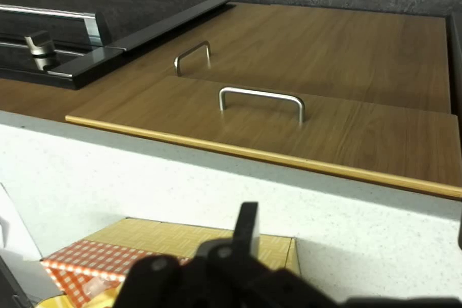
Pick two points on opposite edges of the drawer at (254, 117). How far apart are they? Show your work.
Physical size ~ 41.5 cm
Endpoints: (136, 94), (461, 158)
Size in pixels = sqrt((461 - 136)**2 + (158 - 94)**2) = 331 px
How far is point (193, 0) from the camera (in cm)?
99.5
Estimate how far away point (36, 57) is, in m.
0.611
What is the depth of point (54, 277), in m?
0.393
